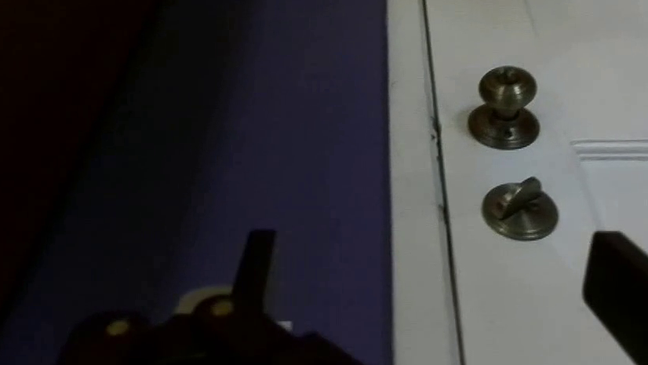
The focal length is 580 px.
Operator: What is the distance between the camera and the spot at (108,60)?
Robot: about 0.607 m
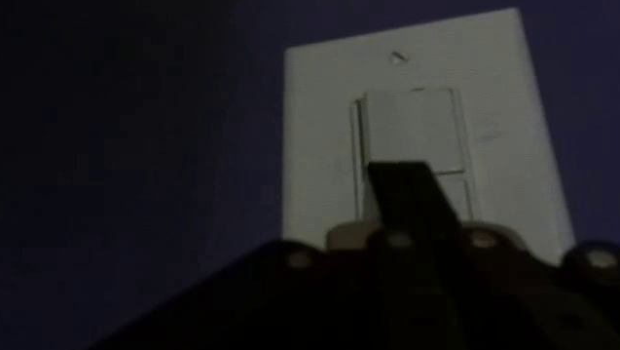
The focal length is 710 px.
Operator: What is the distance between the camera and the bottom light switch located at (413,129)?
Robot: about 0.219 m
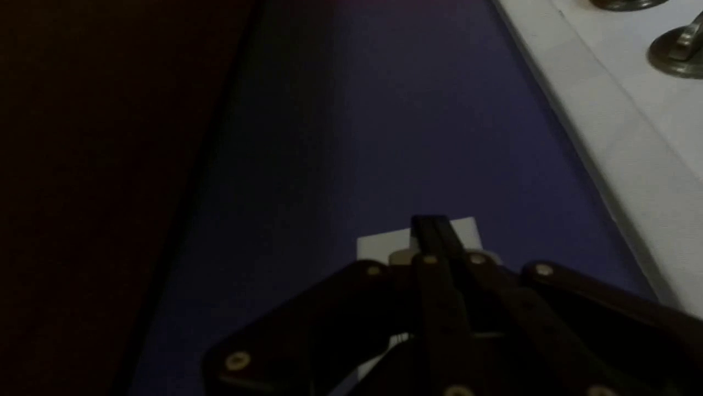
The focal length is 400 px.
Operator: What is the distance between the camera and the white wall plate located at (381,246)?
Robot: about 0.266 m
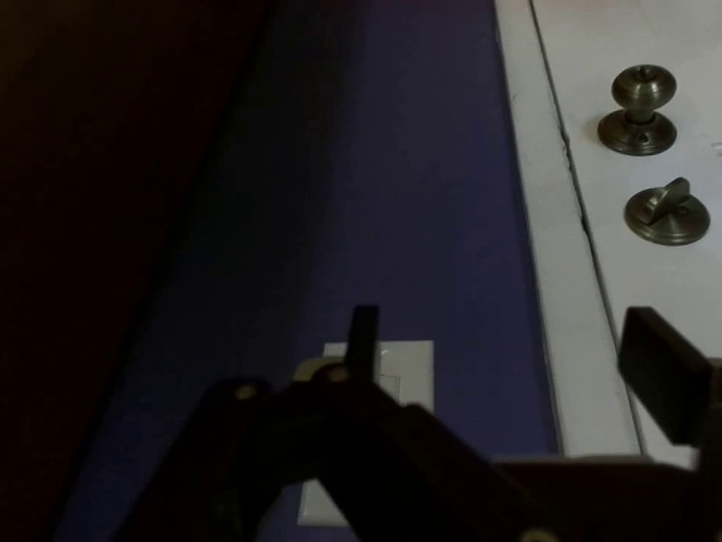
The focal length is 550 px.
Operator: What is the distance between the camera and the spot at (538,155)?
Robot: about 0.473 m
